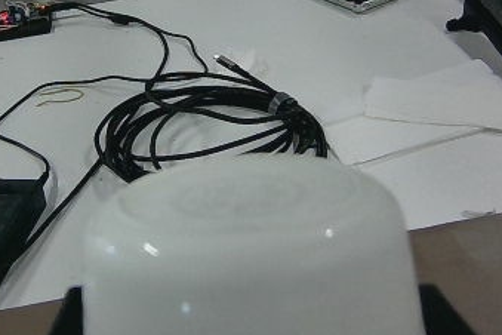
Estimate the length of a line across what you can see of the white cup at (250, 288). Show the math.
Real size ~ 5.9 cm
Edge pixels: (82, 288), (418, 288)
Size in pixels = 418 - 82 = 336 px
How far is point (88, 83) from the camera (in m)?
0.835
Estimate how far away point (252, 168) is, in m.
0.140
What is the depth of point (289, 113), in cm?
69.3
